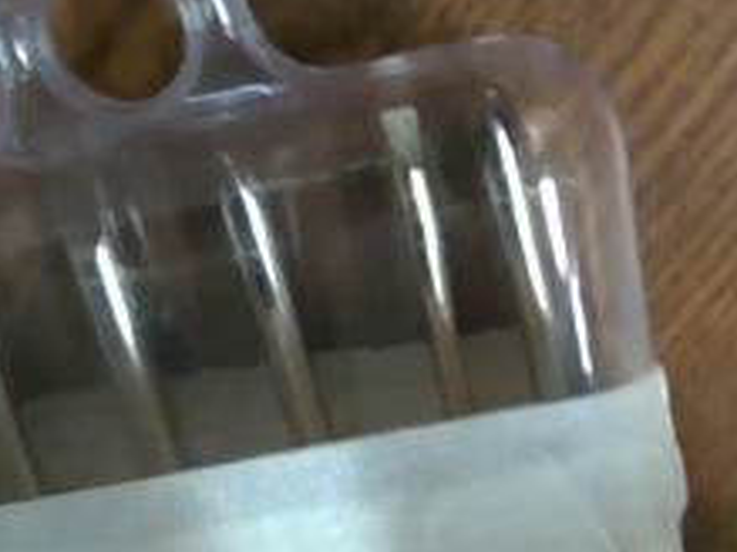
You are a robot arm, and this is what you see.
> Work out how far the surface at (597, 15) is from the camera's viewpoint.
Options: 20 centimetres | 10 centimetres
10 centimetres
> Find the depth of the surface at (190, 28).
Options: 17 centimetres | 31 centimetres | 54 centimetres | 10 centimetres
10 centimetres
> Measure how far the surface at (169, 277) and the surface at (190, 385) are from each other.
1 centimetre
